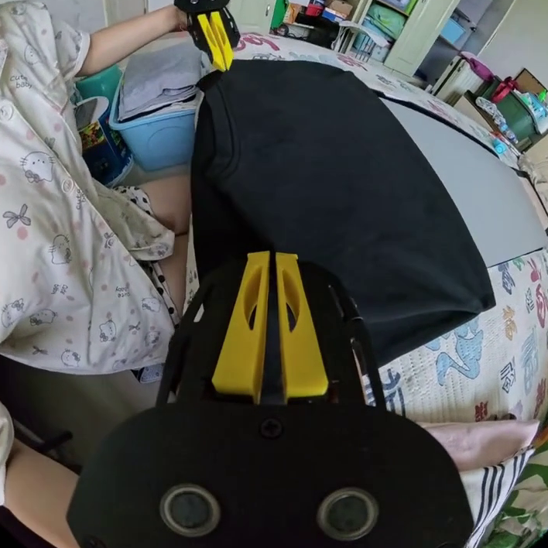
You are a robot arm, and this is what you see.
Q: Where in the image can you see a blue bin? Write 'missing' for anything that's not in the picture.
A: [159, 138]
